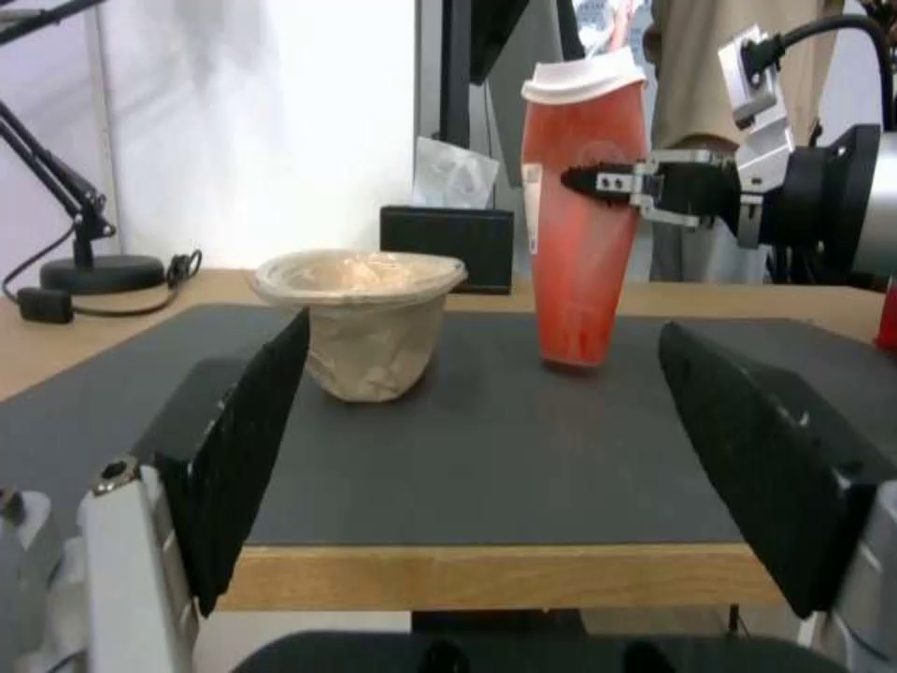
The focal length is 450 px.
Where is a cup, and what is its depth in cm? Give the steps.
Location: (584, 104)
Edge pixels: (525, 207), (629, 207)
Size in the image = 629 − 525 = 104 px
Actual size ≈ 8.2 cm
Depth = focal length × actual size ÷ size in the image = 450 × 8.2 ÷ 104 = 35.5 cm
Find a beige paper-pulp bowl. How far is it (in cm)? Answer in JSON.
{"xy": [375, 305], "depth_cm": 26.0}
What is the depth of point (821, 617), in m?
0.079
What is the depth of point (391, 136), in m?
0.802
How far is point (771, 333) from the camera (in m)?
0.527
